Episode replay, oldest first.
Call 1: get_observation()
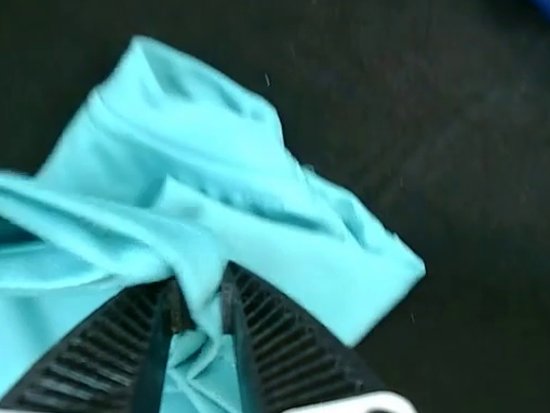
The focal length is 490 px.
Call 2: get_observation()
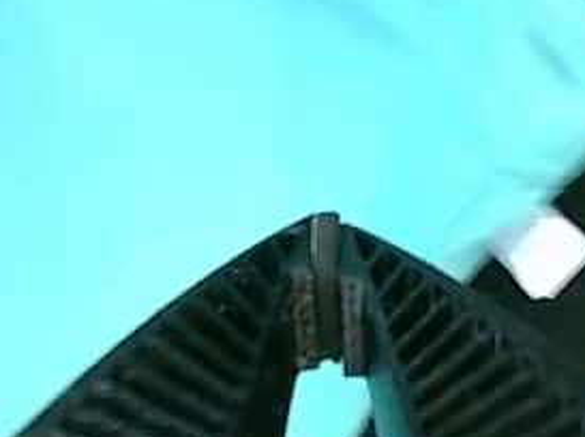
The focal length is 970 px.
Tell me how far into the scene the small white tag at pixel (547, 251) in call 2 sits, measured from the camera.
190 mm
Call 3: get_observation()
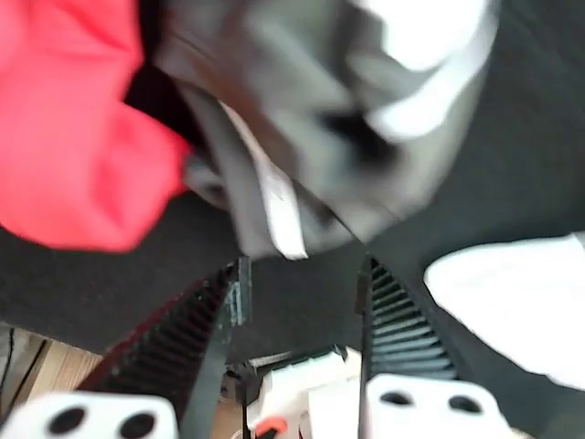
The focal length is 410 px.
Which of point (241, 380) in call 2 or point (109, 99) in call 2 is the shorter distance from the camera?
point (241, 380) in call 2
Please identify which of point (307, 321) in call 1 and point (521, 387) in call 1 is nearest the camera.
point (307, 321) in call 1
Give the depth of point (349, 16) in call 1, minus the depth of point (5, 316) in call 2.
-54 mm
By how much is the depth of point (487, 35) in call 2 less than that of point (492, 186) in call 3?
47 mm
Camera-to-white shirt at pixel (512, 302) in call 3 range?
289 mm
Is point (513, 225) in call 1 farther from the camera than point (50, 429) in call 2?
yes
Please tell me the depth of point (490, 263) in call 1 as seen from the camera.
172 mm
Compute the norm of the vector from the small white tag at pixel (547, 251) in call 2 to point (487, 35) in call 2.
45 mm
